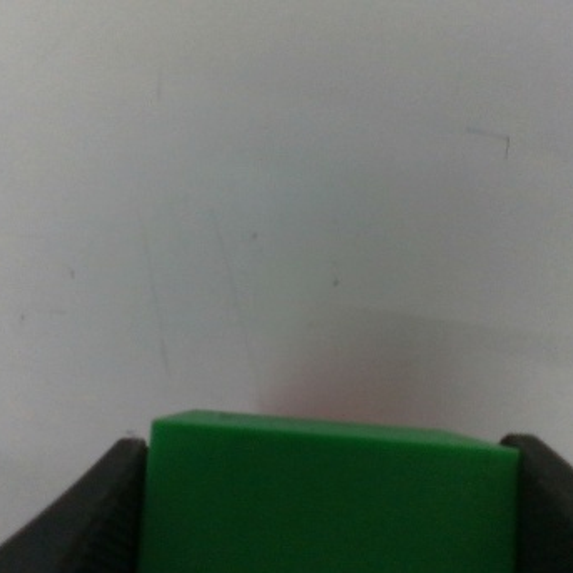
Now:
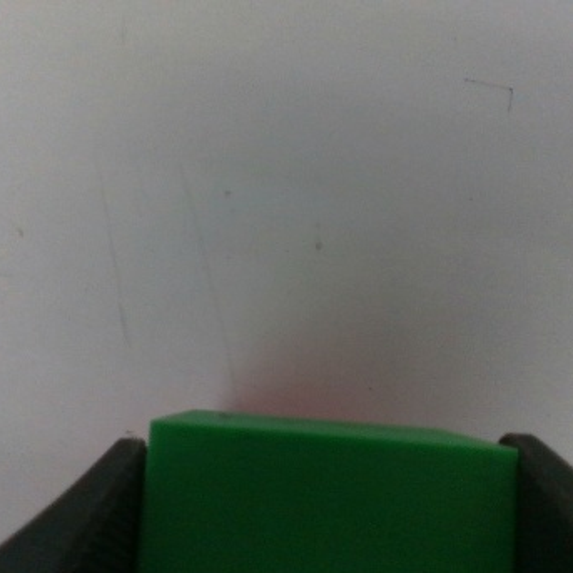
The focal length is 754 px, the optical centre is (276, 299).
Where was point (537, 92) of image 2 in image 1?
[531, 141]
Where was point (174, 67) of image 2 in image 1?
[205, 122]
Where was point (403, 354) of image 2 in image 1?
[412, 379]
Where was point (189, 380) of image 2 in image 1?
[224, 404]
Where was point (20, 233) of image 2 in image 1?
[72, 275]
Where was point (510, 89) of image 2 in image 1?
[507, 138]
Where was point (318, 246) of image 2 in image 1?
[336, 283]
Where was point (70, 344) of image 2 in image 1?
[119, 374]
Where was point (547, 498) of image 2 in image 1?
on the gripper
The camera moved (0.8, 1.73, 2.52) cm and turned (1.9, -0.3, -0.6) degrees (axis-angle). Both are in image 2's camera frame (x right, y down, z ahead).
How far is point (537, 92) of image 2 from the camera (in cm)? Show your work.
In image 1: (531, 141)
Lens distortion: small
Without the rotation = (531, 141) rotated by (-1.9, 0.3, 0.6) degrees = (535, 169)
Parallax in y = 169 - 92 = 77 px
Pixels from centre = 169 - 299 = -130 px
Depth = (focal length * move down - pixels from centre * move ahead) / parallax = (754 * 1.73 - (-130) * 2.52) / 77 = (1304.42 - (-327.6)) / 77 = 1632.02 / 77 = 21.2 cm
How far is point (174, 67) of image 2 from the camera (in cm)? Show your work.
In image 1: (205, 122)
Lens distortion: small
Without the rotation = (205, 122) rotated by (-1.9, 0.3, 0.6) degrees = (211, 148)
Parallax in y = 148 - 67 = 81 px
Pixels from centre = 148 - 299 = -151 px
Depth = (focal length * move down - pixels from centre * move ahead) / parallax = (754 * 1.73 - (-151) * 2.52) / 81 = (1304.42 - (-380.52)) / 81 = 1684.94 / 81 = 20.8 cm
